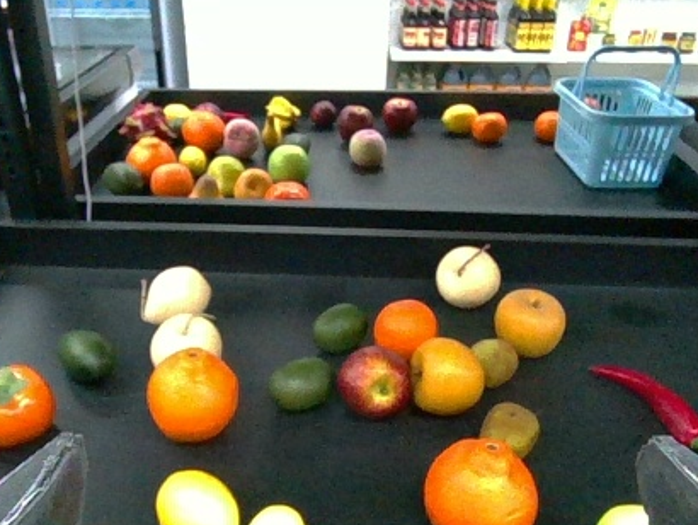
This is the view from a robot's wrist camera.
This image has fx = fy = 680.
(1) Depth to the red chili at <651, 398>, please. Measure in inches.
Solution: ~32.0 inches
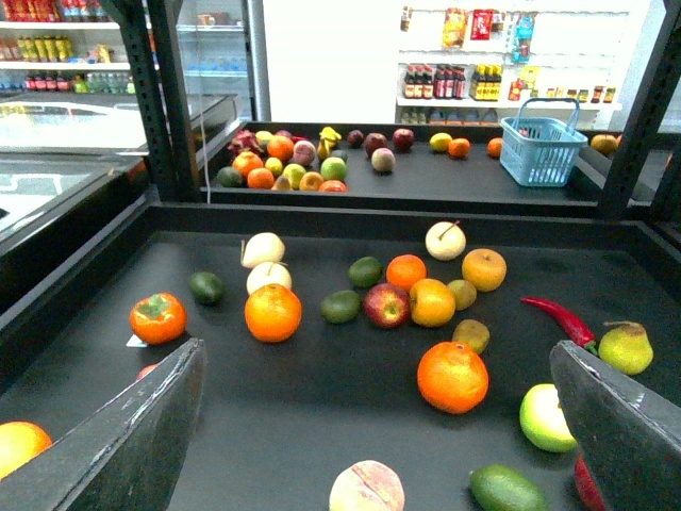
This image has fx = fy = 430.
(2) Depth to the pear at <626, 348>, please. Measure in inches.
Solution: ~26.5 inches
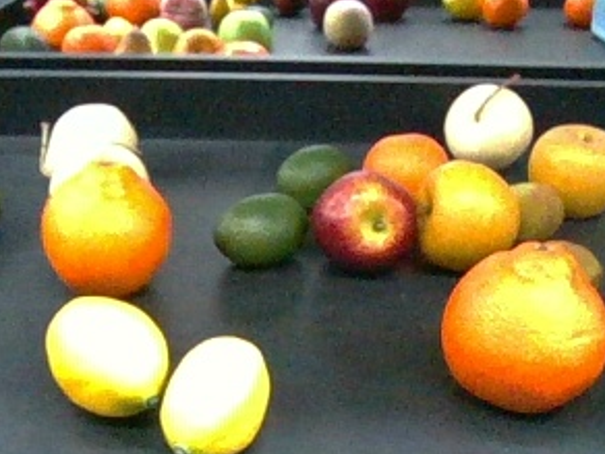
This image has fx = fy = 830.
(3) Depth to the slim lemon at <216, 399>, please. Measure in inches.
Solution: ~17.5 inches
